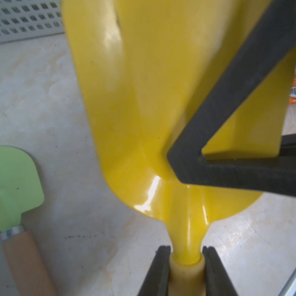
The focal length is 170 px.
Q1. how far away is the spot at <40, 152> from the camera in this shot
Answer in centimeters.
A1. 23.1 centimeters.

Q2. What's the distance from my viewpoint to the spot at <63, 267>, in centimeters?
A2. I'd estimate 19.3 centimeters.

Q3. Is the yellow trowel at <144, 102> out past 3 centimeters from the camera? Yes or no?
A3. yes

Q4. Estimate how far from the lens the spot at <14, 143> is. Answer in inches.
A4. Somewhere near 9.3 inches.

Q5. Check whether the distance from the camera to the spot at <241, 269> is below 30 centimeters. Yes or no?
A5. yes

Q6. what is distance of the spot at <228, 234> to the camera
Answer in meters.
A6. It's roughly 0.191 meters from the lens.

